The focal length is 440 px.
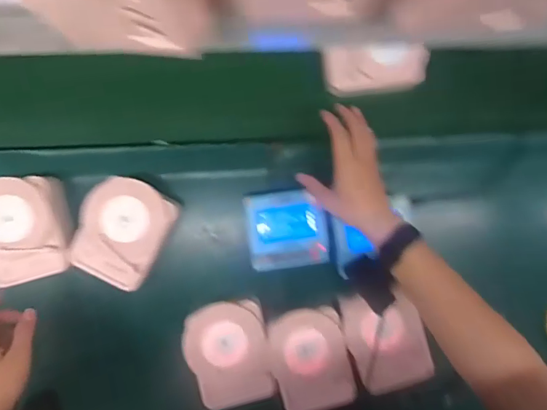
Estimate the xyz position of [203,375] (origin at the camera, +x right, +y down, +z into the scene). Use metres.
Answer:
(-0.089, 0.218, 0.585)

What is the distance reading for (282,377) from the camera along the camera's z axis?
58.7cm

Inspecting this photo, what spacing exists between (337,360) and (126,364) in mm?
305

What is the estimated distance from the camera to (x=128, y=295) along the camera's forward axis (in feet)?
2.187

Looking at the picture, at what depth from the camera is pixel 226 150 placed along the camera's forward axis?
648 mm

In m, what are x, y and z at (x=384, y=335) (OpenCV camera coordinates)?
(0.148, 0.173, 0.592)

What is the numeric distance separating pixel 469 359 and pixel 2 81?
25.49 inches

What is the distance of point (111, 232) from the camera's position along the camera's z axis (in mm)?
567

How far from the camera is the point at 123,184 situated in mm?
567

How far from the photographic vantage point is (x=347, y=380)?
59.5cm

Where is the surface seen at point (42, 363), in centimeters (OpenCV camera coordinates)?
(-30.6, 20.9, 61.0)

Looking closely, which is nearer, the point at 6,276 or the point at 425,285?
the point at 425,285

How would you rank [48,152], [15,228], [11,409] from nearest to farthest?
[11,409] → [15,228] → [48,152]

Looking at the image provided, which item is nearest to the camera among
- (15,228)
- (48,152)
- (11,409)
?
(11,409)

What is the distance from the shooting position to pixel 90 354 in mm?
642

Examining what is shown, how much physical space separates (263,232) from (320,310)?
12.7cm

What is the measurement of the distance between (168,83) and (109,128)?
0.106 meters

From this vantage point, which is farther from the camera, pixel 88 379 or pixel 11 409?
pixel 88 379

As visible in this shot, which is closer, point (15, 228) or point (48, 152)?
point (15, 228)

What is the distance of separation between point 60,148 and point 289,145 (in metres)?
0.323

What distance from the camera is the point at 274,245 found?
0.593 meters

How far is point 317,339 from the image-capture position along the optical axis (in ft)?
1.914

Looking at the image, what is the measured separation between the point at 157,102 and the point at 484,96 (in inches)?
17.99
